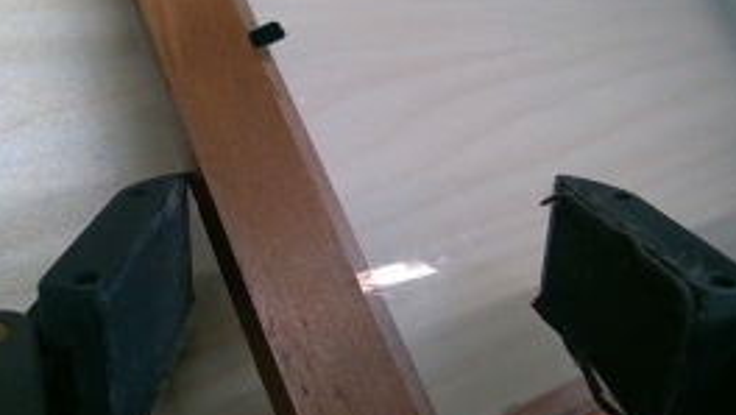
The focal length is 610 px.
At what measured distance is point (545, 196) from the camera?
17.5cm

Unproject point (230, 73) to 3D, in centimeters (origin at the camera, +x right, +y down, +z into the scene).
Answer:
(-2.4, -2.3, 10.3)

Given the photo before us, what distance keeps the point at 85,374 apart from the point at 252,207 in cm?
3.6

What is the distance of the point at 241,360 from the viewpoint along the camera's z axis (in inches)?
4.69

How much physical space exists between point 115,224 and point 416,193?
8.9cm

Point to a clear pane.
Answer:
(508, 34)

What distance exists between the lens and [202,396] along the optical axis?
11.4 centimetres

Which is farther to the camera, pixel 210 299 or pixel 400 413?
pixel 210 299

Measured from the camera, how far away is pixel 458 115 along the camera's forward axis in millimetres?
169

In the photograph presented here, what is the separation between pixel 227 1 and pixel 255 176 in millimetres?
38

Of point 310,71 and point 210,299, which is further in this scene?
point 310,71

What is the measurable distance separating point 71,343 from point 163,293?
0.66 inches

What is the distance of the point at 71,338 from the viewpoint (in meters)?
0.065

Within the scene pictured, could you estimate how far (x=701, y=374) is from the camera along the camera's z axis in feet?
0.236

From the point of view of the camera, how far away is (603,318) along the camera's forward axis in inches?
3.39

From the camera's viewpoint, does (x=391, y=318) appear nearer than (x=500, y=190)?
Yes

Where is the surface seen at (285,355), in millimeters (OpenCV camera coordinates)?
(-12, 20, 84)

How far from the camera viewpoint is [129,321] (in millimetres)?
70
